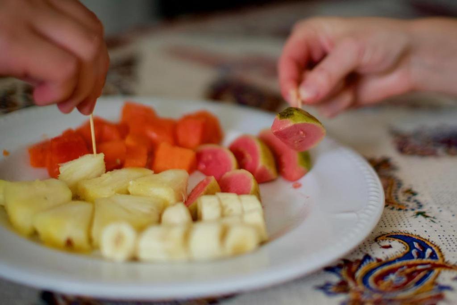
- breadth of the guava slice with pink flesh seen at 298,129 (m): 0.035
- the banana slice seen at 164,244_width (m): 0.028
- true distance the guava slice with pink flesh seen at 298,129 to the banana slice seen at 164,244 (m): 0.140
